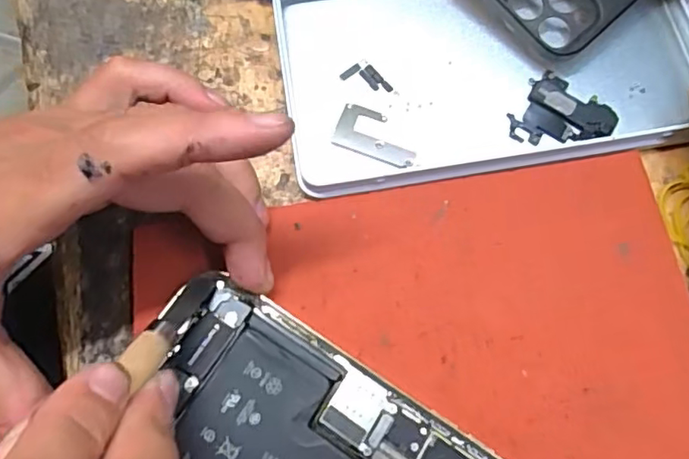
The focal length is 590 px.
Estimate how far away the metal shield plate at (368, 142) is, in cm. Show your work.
Endpoints: (335, 125), (416, 155)
Physical span ≈ 3.6 cm
Span in pixels = √((416 − 335)² + (155 − 125)²) = 86 px
Depth = focal length × physical span / span in pixels = 590 × 3.6 / 86 = 24.7 cm
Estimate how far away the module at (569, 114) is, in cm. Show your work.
Endpoints: (506, 116), (618, 116)
Physical span ≈ 4.7 cm
Span in pixels = 618 − 506 = 112 px
Depth = focal length × physical span / span in pixels = 590 × 4.7 / 112 = 24.8 cm
